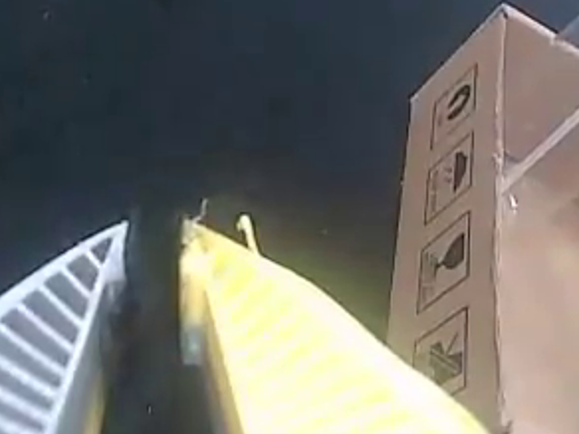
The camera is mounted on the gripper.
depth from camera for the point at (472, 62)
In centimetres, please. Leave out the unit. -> 29.9
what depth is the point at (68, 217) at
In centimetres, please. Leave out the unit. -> 23.2
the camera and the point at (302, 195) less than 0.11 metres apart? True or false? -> False
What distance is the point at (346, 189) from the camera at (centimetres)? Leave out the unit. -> 29.1
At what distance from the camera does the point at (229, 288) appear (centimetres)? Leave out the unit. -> 12.6
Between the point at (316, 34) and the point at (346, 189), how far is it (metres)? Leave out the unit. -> 0.067
